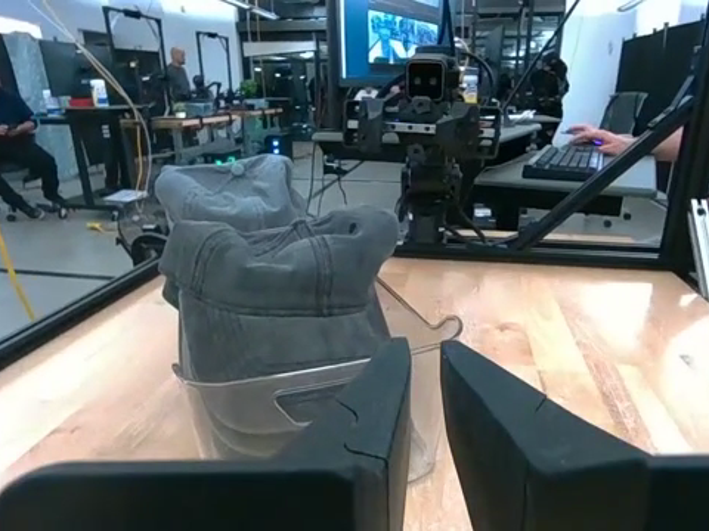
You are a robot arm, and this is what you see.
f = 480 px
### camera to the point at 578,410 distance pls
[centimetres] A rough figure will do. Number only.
38

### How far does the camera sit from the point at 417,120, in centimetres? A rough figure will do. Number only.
55

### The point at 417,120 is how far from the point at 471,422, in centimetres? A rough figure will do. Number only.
52

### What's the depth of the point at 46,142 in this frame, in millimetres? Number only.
4094

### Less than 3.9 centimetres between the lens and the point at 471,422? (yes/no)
no

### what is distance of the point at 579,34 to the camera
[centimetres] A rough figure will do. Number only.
309

